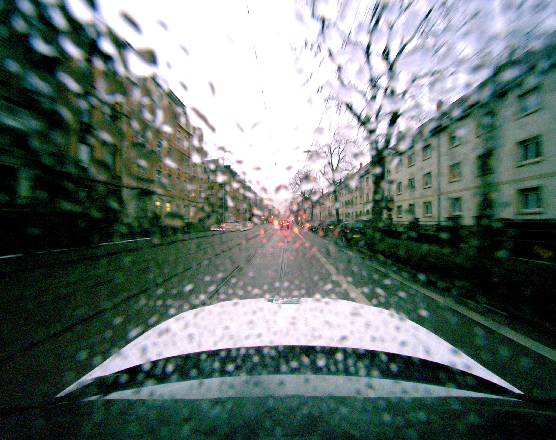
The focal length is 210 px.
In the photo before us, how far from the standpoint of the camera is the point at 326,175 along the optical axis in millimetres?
22835

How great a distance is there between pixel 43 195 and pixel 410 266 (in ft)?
77.0

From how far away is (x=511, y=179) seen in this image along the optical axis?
542 inches

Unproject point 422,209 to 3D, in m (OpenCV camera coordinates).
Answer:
(15.38, -0.97, 22.80)

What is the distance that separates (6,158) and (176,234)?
464 inches

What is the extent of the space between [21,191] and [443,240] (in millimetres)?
24277

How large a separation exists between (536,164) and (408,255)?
12.9 meters

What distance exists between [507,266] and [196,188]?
40.9 meters

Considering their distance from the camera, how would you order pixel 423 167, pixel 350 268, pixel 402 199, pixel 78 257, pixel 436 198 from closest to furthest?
pixel 350 268, pixel 78 257, pixel 436 198, pixel 423 167, pixel 402 199

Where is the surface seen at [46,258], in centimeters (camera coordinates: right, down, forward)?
(-897, 148, 792)

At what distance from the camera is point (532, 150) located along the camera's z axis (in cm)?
1267

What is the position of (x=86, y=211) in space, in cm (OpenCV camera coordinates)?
(-1087, -41, 1160)

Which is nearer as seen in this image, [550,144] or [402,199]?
[550,144]

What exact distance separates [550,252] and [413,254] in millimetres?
4631

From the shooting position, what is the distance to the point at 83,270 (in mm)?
6289

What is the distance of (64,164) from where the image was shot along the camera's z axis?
1594 centimetres

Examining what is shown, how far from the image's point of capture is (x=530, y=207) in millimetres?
12744

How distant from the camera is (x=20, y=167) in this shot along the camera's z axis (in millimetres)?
11991

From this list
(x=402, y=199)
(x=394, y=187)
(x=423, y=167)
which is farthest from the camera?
(x=394, y=187)

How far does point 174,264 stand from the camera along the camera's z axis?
7039mm

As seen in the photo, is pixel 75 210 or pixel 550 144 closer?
pixel 75 210

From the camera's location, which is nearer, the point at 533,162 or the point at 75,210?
the point at 75,210

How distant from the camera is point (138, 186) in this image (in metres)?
22.7
